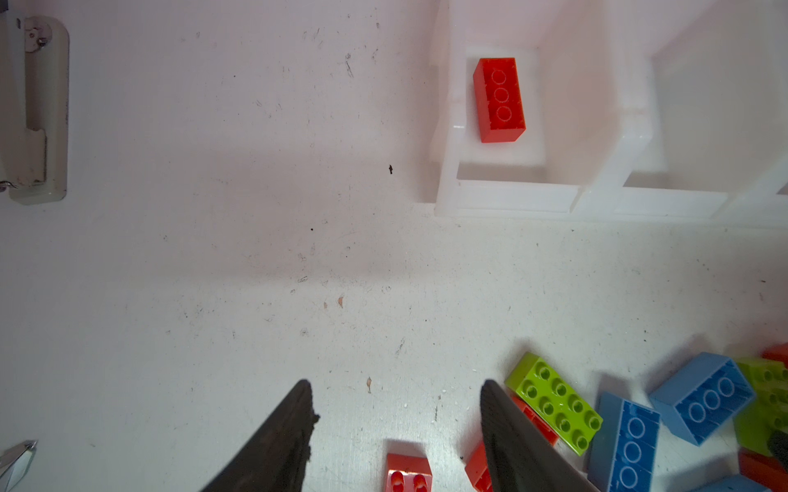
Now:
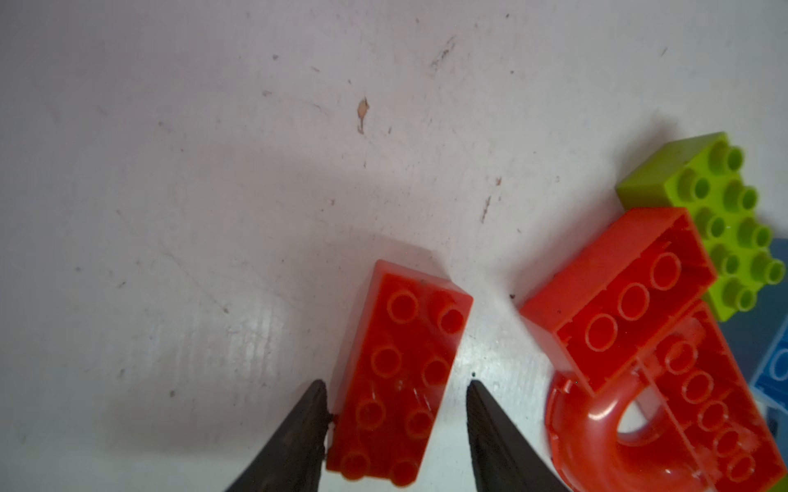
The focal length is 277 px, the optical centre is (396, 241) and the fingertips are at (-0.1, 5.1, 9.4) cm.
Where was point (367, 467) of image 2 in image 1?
out of view
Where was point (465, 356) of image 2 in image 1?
out of view
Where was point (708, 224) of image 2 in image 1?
[543, 408]
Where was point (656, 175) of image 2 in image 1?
[515, 382]
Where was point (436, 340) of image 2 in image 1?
out of view
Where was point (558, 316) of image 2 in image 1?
[476, 475]
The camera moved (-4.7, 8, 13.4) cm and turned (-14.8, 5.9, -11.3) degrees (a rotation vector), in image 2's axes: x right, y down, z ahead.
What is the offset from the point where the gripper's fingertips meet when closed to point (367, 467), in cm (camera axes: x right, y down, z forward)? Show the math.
In image 1: out of view, so can't triangulate
Depth ≈ 8.6 cm
Right of the camera ≈ -0.9 cm
Down from the camera ≈ 6.6 cm
Offset = (right, down, depth) - fingertips = (-0.9, 6.6, 8.6) - (-0.1, 5.1, 9.4) = (-0.8, 1.5, -0.8) cm
Between the fingers? maybe
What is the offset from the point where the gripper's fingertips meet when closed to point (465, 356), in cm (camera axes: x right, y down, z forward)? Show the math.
In image 1: out of view, so can't triangulate
Depth ≈ 11.4 cm
Right of the camera ≈ 2.8 cm
Down from the camera ≈ 4.4 cm
Offset = (right, down, depth) - fingertips = (2.8, 4.4, 11.4) - (-0.1, 5.1, 9.4) = (2.9, -0.7, 2.0) cm
Between the fingers? no
